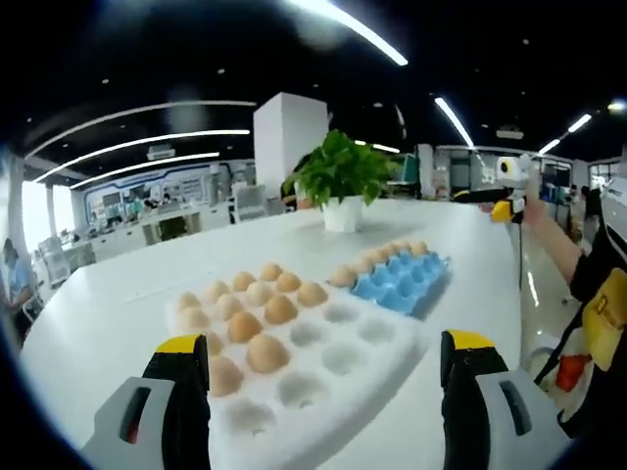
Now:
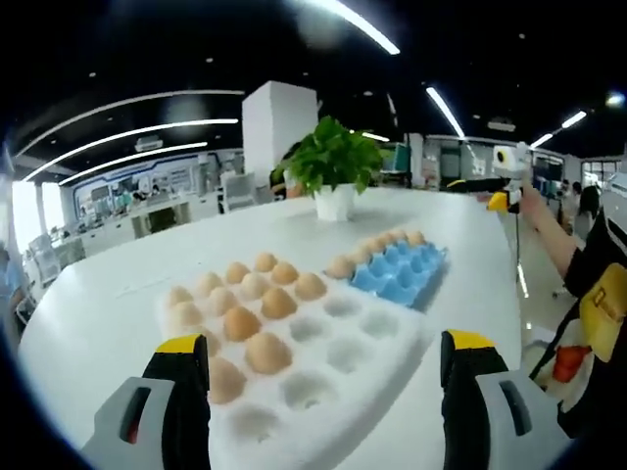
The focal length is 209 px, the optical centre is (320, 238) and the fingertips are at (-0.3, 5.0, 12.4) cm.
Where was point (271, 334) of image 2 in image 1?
[271, 337]
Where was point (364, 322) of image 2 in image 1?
[362, 329]
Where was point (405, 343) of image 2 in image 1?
[400, 349]
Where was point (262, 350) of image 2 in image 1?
[261, 351]
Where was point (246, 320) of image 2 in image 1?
[249, 324]
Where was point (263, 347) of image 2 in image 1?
[263, 348]
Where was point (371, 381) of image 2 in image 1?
[364, 384]
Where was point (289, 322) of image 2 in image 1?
[290, 327]
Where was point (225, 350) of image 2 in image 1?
[228, 350]
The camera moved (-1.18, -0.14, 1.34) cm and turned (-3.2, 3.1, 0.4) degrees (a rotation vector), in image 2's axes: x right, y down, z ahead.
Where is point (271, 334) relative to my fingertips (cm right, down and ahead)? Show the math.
In image 1: (271, 337)
Lens distortion: small
With the camera's turn undone = (271, 337) rotated by (3.2, -3.1, -0.4) degrees = (261, 325)
Shift in x = 261 - 271 = -10 px
Pixels from centre = 261 - 320 = -59 px
Depth = (focal length × move right - pixels from centre × move ahead) / shift = (209 × (-1.18) - (-59) × 1.34) / (-10) = (-246.62 - (-79.06)) / (-10) = -167.56 / (-10) = 16.8 cm
Right of the camera ≈ -4.4 cm
Down from the camera ≈ 8.5 cm
From the fingertips = (right, down, depth) - fingertips = (-4.4, 8.5, 16.8) - (-0.3, 5.0, 12.4) = (-4.1, 3.5, 4.4) cm
Would the fingertips close on that exact spot? no
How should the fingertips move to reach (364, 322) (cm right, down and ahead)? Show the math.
In image 1: (362, 329)
Lens distortion: small
With the camera's turn undone = (362, 329) rotated by (3.2, -3.1, -0.4) degrees = (350, 314)
Shift in x = 350 - 364 = -14 px
Pixels from centre = 350 - 320 = 30 px
Depth = (focal length × move right - pixels from centre × move ahead) / shift = (209 × (-1.18) - 30 × 1.34) / (-14) = (-246.62 - 40.2) / (-14) = -286.82 / (-14) = 20.5 cm
Right of the camera ≈ 4.7 cm
Down from the camera ≈ 8.9 cm
From the fingertips = (right, down, depth) - fingertips = (4.7, 8.9, 20.5) - (-0.3, 5.0, 12.4) = (5.0, 3.9, 8.1) cm
Would the fingertips close on that exact spot? no
